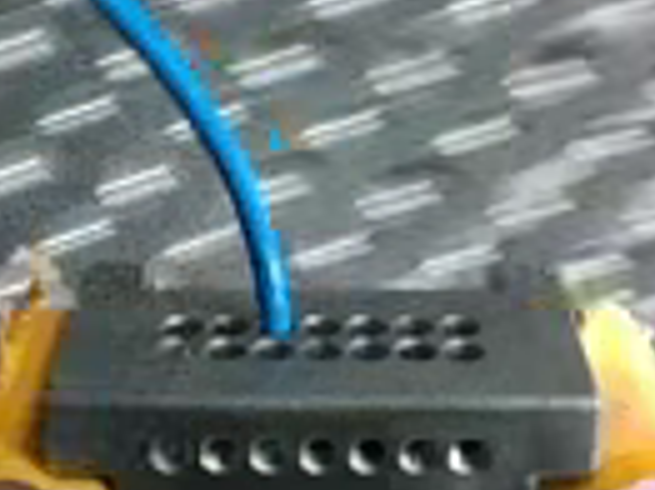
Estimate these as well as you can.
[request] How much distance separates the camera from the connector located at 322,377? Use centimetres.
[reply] I'd estimate 11.5 centimetres.
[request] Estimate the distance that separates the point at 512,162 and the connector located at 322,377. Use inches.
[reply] ~4.6 inches
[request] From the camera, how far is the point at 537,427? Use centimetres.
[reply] The camera is 11.4 centimetres from the point at 537,427.
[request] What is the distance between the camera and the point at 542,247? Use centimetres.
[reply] Maybe 23.2 centimetres.
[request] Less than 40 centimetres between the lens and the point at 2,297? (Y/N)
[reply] Y
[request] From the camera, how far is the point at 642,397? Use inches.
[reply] Estimated at 4.8 inches.
